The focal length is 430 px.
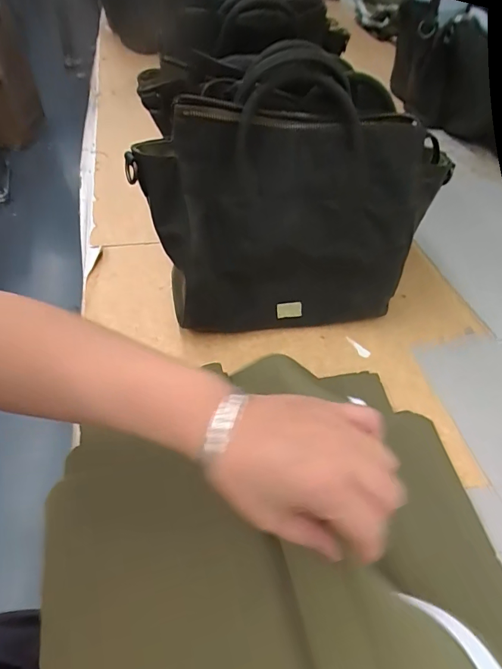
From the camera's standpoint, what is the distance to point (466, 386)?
0.430 meters

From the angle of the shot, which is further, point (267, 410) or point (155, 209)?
point (155, 209)

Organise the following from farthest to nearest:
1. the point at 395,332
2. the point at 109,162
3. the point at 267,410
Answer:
the point at 109,162 > the point at 395,332 > the point at 267,410

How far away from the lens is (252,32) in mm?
600

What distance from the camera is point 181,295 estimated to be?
437 mm

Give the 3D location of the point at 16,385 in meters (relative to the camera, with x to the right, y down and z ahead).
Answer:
(-0.141, 0.031, 0.259)

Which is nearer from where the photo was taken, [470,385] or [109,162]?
[470,385]

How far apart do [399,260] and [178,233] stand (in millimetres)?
223

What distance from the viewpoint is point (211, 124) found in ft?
1.258

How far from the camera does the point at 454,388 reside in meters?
0.429

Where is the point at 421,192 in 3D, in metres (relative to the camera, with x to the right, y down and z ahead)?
(0.160, -0.133, 0.404)

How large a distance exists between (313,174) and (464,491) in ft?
1.020

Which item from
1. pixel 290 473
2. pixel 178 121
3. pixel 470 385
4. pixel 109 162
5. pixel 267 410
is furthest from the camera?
pixel 109 162

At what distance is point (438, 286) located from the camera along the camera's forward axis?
524 mm

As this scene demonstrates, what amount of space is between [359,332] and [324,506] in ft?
0.946

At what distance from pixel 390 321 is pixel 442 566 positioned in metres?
0.258

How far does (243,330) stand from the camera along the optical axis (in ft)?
1.538

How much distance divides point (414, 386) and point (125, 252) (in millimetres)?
387

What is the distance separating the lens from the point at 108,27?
1.071 m

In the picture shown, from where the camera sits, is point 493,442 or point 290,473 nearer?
point 290,473

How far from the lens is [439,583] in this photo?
0.307 m

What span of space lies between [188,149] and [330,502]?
0.321 metres

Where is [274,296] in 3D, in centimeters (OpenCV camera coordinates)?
(2.4, -4.0, 45.3)
